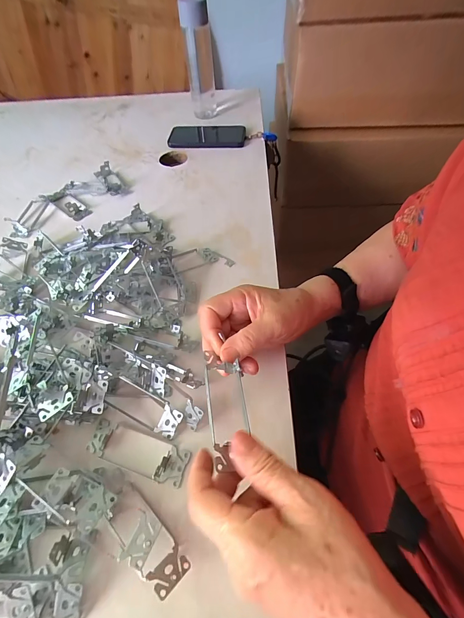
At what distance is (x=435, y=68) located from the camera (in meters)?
0.664

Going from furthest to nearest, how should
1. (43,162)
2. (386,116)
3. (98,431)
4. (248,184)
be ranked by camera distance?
(386,116)
(43,162)
(248,184)
(98,431)

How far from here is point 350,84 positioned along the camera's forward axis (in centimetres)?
68.1

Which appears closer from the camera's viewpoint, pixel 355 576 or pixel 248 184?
pixel 355 576

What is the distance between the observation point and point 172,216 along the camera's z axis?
1.664 feet

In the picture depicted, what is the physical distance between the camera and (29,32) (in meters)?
1.168

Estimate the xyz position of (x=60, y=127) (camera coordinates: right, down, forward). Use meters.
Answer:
(-0.383, -0.405, 0.660)

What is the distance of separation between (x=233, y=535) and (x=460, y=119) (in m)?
1.000

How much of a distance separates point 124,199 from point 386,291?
45.5 cm

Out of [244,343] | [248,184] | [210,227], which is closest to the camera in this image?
[244,343]

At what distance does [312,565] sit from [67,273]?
1.399ft

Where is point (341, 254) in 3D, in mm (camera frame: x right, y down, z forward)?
(420, -208, 1136)

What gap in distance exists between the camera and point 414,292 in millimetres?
214

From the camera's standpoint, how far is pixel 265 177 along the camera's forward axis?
0.586 m

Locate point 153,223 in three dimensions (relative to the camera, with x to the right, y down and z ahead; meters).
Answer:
(-0.132, -0.143, 0.493)

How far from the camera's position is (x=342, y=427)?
0.356 m

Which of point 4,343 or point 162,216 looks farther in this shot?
point 162,216

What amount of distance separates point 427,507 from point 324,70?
2.676 ft

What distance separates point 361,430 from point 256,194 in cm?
41.3

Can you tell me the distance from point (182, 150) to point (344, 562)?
68.9 cm

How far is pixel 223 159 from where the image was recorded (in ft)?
2.021

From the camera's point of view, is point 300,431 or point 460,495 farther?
point 300,431

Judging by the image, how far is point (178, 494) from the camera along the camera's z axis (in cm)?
27.6
